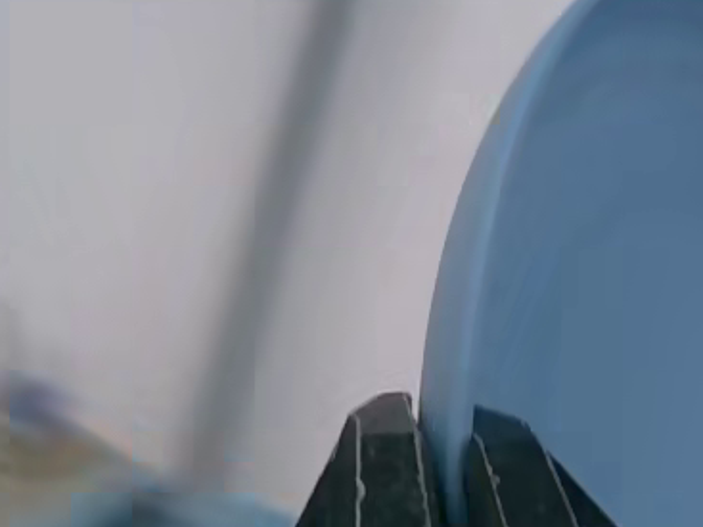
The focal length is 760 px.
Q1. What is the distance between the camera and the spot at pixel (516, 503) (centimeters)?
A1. It's about 6.8cm away.

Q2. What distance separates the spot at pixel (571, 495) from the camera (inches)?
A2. I'd say 2.7in.

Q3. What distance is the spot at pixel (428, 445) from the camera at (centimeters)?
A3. Estimated at 8.0cm.

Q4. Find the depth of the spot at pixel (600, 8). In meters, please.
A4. Close to 0.128m.

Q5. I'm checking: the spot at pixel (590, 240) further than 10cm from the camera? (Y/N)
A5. Y

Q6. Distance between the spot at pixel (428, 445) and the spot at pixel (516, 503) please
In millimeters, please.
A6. I'd say 14mm.

